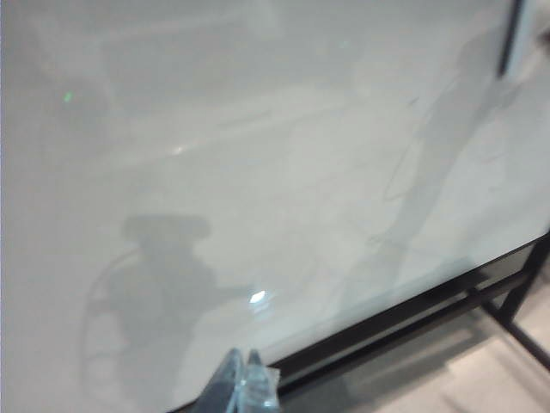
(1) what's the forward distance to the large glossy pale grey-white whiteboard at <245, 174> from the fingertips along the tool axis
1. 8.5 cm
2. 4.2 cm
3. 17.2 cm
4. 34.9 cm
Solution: 4
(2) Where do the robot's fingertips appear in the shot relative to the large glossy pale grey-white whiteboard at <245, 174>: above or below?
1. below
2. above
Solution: 1
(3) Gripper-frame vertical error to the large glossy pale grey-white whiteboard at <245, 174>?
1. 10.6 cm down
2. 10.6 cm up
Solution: 1
